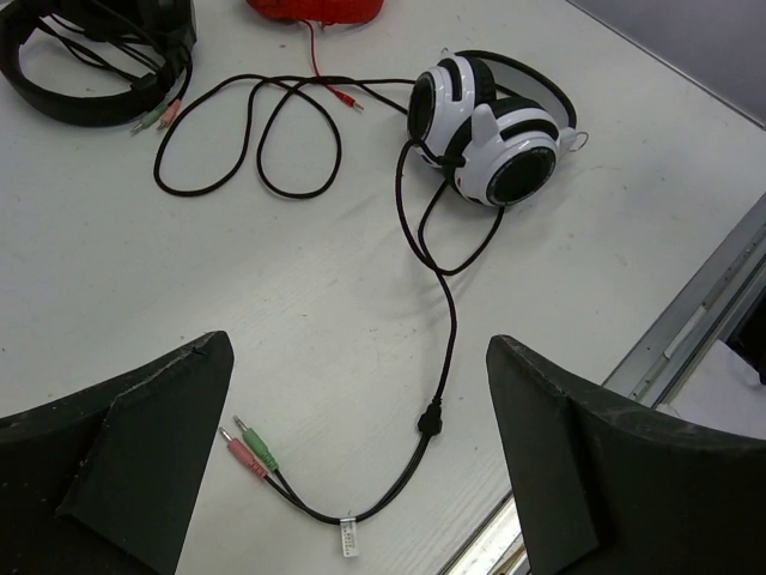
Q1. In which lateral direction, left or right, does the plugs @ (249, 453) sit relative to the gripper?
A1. left

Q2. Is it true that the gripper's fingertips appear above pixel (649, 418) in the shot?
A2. yes

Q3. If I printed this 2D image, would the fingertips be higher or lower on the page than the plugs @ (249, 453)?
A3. higher

